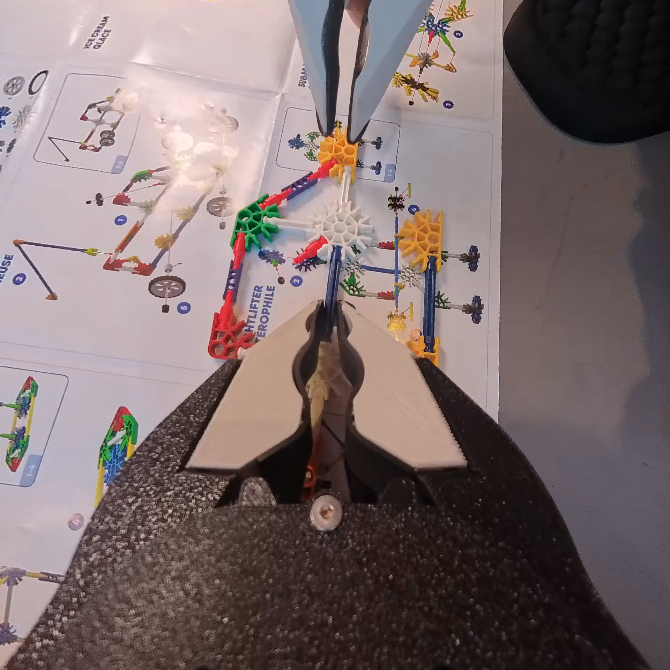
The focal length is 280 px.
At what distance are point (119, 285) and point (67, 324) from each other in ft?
0.105

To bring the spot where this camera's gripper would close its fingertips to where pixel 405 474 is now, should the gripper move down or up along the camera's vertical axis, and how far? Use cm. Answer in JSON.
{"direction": "down", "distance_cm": 4.6}

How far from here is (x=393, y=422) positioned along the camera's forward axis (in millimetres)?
75

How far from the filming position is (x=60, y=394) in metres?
0.139

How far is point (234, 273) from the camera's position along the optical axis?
5.98 inches

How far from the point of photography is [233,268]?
153 millimetres

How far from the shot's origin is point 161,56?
7.37 inches

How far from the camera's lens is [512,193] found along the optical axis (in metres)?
0.173

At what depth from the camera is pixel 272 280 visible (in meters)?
0.157

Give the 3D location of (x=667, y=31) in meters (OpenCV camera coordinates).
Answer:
(0.209, -0.191, 0.177)

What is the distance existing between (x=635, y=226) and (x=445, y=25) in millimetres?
190

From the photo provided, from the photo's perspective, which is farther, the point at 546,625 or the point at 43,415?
the point at 43,415

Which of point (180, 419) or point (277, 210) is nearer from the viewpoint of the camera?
point (180, 419)

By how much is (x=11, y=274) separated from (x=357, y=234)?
0.622ft

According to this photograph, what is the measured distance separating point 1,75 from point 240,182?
17.3cm

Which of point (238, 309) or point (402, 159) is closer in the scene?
point (238, 309)

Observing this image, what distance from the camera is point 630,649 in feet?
0.135

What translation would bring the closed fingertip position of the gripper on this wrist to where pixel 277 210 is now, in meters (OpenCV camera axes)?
(-0.034, -0.060, 0.014)

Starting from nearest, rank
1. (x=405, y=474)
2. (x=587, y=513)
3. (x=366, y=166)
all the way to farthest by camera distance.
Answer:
(x=405, y=474), (x=587, y=513), (x=366, y=166)

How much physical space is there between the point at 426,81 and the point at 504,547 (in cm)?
25.4

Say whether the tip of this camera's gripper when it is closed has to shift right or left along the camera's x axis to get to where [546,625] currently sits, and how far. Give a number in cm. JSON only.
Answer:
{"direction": "right", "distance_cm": 3.0}

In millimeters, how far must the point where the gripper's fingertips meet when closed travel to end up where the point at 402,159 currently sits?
108

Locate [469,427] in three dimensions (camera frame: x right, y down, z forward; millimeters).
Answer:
(35, 24, 73)

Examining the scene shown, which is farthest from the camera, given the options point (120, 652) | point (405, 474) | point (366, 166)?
point (366, 166)

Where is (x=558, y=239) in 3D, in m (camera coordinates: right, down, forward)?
(0.133, -0.057, 0.167)

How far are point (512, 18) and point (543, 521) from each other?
0.986 ft

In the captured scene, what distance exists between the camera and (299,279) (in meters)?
0.158
